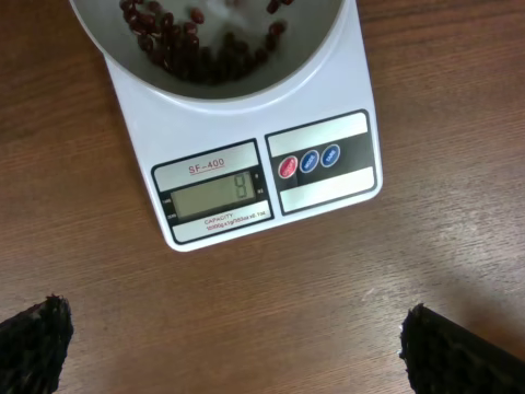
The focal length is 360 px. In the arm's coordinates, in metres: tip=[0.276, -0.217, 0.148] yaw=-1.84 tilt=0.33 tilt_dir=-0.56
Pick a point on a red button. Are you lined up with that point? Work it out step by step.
Red button: at (290, 163)
Spot straight below the gripper: (220, 219)
Gap right in the image ~ 0.045 m
Gap up in the image ~ 0.037 m
Image right, in the arm's axes = (cos(yaw), sin(yaw)) = (cos(-1.84), sin(-1.84)) = (-0.266, -0.964)
Image up, in the arm's axes = (-sin(yaw), cos(yaw)) = (0.964, -0.266)
Move = gap right * image right + gap up * image up = 0.045 * (-0.266, -0.964) + 0.037 * (0.964, -0.266) = (0.024, -0.053) m
New position = tip + move = (0.276, -0.217) + (0.024, -0.053) = (0.300, -0.270) m
Distance to move = sqrt(0.024**2 + (-0.053)**2) = 0.058 m
Lined up (within 0.02 m)? 0.058 >= 0.02, so no
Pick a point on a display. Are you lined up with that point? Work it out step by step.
Display: at (229, 190)
Spot straight below the gripper: (220, 219)
Gap right in the image ~ 0.005 m
Gap up in the image ~ 0.019 m
Image right, in the arm's axes = (cos(yaw), sin(yaw)) = (cos(-1.84), sin(-1.84)) = (-0.266, -0.964)
Image up, in the arm's axes = (-sin(yaw), cos(yaw)) = (0.964, -0.266)
Move = gap right * image right + gap up * image up = 0.005 * (-0.266, -0.964) + 0.019 * (0.964, -0.266) = (0.017, -0.010) m
New position = tip + move = (0.276, -0.217) + (0.017, -0.010) = (0.293, -0.227) m
Distance to move = sqrt(0.017**2 + (-0.010)**2) = 0.01972 m
Lined up (within 0.02 m)? 0.01972 < 0.02, so yes
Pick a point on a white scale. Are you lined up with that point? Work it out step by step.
White scale: at (258, 164)
Spot straight below the gripper: (220, 219)
Gap right in the image ~ 0.023 m
Gap up in the image ~ 0.036 m
Image right, in the arm's axes = (cos(yaw), sin(yaw)) = (cos(-1.84), sin(-1.84)) = (-0.266, -0.964)
Image up, in the arm's axes = (-sin(yaw), cos(yaw)) = (0.964, -0.266)
Move = gap right * image right + gap up * image up = 0.023 * (-0.266, -0.964) + 0.036 * (0.964, -0.266) = (0.029, -0.032) m
New position = tip + move = (0.276, -0.217) + (0.029, -0.032) = (0.305, -0.249) m
Distance to move = sqrt(0.029**2 + (-0.032)**2) = 0.043 m
Lined up (within 0.02 m)? 0.043 >= 0.02, so no
